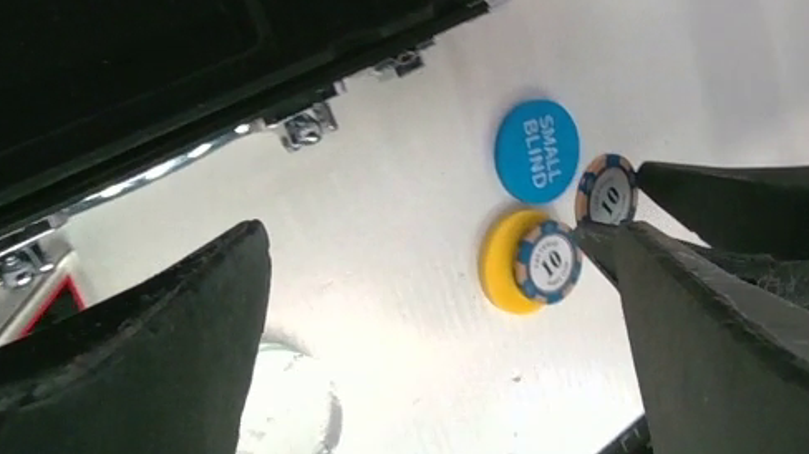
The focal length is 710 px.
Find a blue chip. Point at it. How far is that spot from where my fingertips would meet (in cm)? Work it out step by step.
Where the fingertips would meet: at (442, 234), depth ~ 14.9 cm
Blue chip: at (536, 141), depth ~ 33.7 cm
Ahead = object depth - fingertip depth = 33.7 - 14.9 = 18.8 cm
Right of the fingertips ~ 4.2 cm
Down from the fingertips ~ -2.1 cm
Straight-line distance = sqrt(ahead**2 + right**2 + down**2) = sqrt(18.8**2 + 4.2**2 + (-2.1)**2) = 19.4 cm
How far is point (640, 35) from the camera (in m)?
0.383
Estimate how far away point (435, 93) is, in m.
0.310
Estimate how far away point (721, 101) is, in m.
0.426
